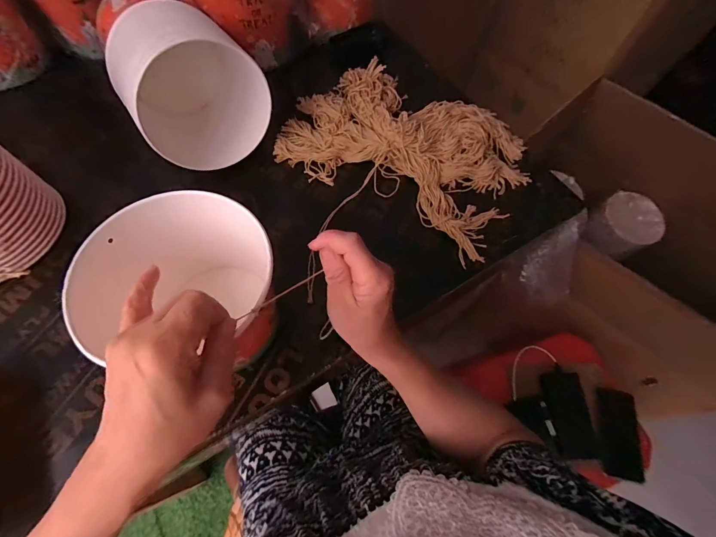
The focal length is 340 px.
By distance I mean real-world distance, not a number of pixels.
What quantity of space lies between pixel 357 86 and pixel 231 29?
21.4cm

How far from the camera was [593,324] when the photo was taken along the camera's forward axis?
2.485ft

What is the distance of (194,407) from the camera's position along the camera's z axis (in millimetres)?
198

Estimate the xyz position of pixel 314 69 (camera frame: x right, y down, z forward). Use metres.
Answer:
(-0.087, -0.395, 0.666)

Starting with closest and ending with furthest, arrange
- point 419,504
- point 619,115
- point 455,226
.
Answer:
point 419,504 < point 455,226 < point 619,115

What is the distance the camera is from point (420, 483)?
0.28m

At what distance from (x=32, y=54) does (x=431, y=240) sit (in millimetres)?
713

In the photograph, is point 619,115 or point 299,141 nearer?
point 299,141

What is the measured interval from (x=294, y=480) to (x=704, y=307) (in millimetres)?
1182

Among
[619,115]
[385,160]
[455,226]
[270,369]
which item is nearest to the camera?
[270,369]

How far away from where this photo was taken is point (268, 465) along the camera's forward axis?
1.703 feet

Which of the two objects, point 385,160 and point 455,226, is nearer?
point 455,226

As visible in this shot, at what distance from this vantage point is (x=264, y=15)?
0.52 metres

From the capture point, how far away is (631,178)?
0.90 m

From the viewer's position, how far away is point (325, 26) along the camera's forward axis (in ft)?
1.99

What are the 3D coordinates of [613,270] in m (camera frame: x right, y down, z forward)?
(0.452, 0.003, 0.594)

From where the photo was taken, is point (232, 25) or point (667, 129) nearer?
point (232, 25)

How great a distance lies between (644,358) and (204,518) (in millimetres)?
1187

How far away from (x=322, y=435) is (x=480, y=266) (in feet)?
1.29

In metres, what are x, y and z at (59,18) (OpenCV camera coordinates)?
(-0.476, -0.398, 0.535)

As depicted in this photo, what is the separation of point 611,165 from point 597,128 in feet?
0.37

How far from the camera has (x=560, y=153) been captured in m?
1.11

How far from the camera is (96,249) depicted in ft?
0.97
